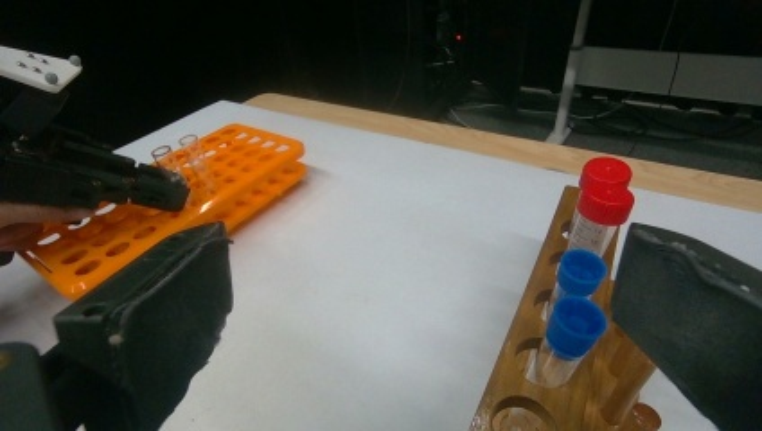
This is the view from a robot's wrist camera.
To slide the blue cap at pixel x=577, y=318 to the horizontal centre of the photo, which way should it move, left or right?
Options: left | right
left
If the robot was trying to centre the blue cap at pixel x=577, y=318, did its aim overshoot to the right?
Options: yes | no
no
